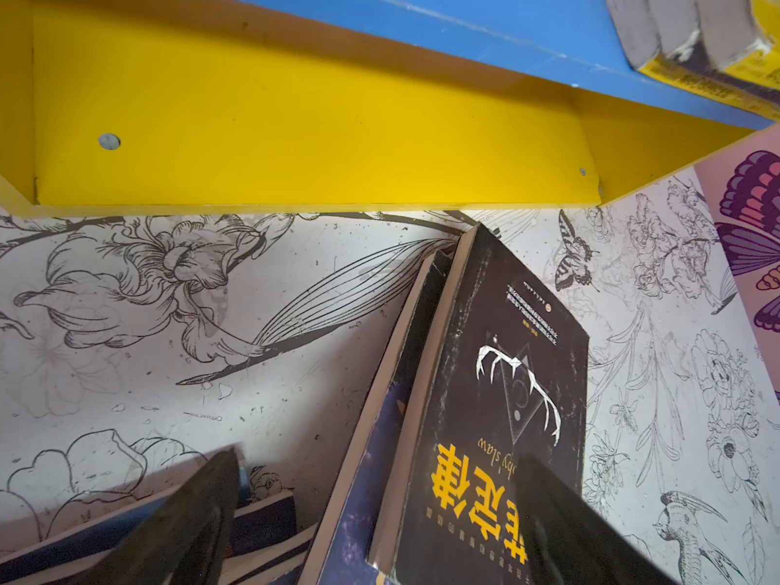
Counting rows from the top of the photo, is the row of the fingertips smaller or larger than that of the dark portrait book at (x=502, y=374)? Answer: Larger.
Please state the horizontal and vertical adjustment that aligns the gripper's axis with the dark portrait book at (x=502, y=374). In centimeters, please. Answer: Right by 8.5 centimeters, then down by 5.7 centimeters.
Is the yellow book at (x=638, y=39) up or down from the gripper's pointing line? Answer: Up.
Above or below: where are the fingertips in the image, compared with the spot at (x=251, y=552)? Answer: Above.
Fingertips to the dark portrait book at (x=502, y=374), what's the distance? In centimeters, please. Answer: Roughly 14.6 centimeters.
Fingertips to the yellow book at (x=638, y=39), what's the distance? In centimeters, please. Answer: Roughly 22.4 centimeters.
